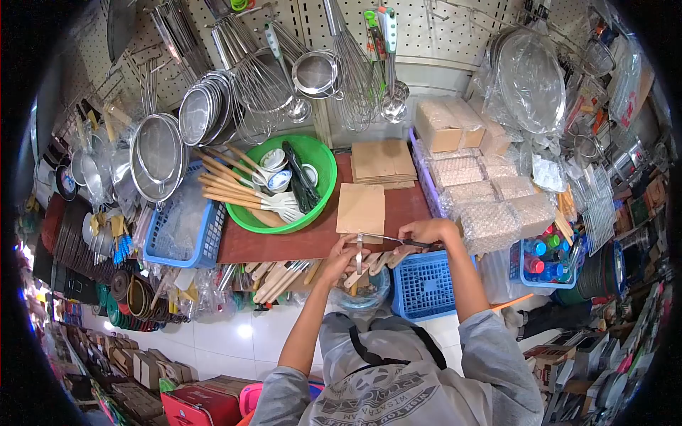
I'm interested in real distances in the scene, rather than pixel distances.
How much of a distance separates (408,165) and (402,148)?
8.0 centimetres

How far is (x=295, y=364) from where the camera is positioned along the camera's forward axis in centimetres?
34.4

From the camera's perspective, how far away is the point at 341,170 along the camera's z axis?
77.5cm

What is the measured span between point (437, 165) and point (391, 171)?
191mm

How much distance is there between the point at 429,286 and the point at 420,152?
0.73m

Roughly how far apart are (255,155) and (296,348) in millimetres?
623

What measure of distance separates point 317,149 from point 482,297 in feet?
1.96

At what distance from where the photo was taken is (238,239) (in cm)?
66.0

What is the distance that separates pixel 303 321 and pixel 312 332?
3.1cm

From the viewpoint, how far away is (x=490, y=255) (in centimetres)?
95.1

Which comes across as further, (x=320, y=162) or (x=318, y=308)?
(x=320, y=162)

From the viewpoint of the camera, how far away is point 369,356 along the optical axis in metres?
0.39

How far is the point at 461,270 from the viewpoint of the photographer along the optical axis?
384 mm

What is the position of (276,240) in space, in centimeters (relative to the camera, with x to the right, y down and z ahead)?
(-22.9, 8.1, 65.3)

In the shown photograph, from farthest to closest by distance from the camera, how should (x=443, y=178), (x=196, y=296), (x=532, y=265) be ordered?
(x=196, y=296), (x=532, y=265), (x=443, y=178)

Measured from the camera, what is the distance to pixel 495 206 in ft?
1.42

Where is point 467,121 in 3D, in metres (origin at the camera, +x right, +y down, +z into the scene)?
(0.316, -0.251, 0.487)

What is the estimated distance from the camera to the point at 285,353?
0.36m

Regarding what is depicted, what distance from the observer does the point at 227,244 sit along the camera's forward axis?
2.146ft

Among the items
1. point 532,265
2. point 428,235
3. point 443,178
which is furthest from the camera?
point 532,265

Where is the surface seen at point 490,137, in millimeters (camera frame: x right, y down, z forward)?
(385, -212, 482)

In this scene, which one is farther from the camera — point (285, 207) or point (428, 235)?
point (285, 207)

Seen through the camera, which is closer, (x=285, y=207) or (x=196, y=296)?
(x=285, y=207)
